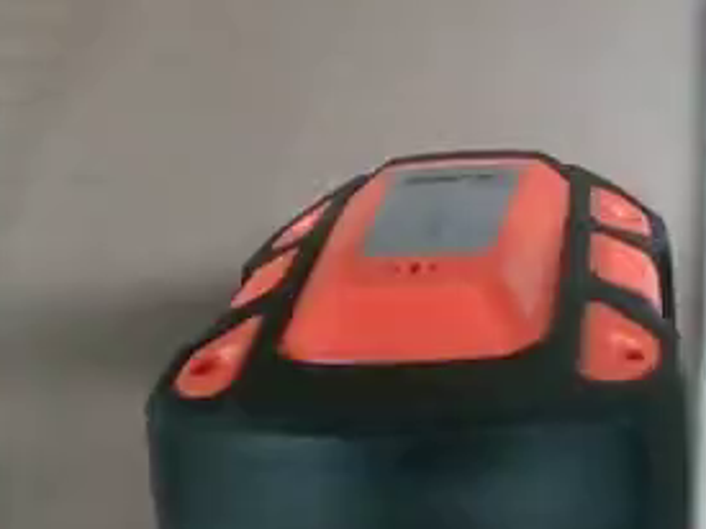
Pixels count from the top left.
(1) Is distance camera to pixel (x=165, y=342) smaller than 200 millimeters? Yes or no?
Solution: No.
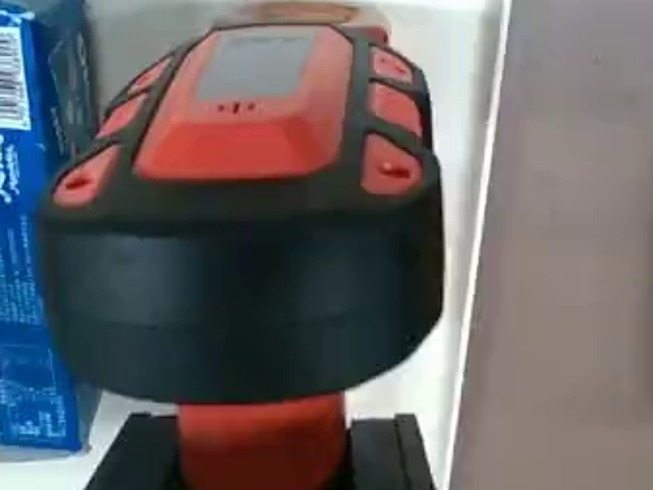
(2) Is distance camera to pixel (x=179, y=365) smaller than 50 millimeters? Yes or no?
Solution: No.
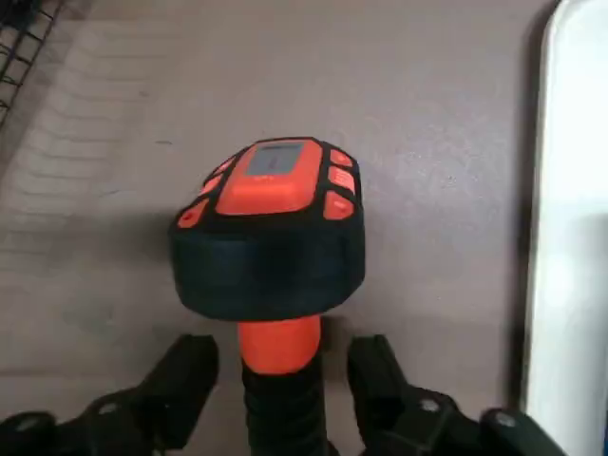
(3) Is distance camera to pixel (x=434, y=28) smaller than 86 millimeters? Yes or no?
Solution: No.
